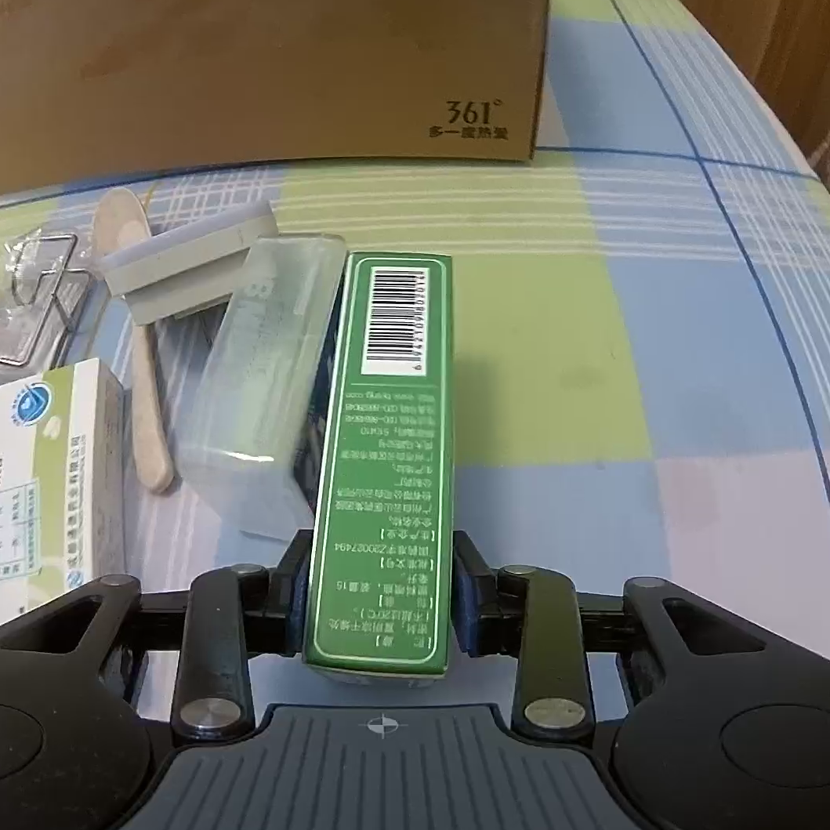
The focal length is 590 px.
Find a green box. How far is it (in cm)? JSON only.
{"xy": [381, 574], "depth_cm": 10.7}
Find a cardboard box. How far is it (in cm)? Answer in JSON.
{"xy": [294, 8], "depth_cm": 19.8}
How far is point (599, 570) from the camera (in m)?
0.171
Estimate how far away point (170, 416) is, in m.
0.212
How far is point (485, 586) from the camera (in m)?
0.099
